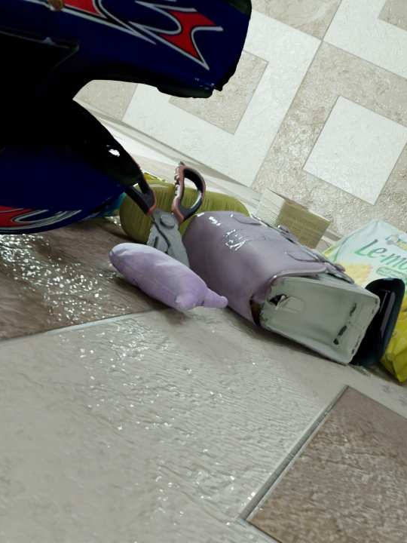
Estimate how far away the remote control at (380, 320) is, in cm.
76.2
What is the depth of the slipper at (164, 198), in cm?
85.4
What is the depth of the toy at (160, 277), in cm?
61.6
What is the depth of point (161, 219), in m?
0.731
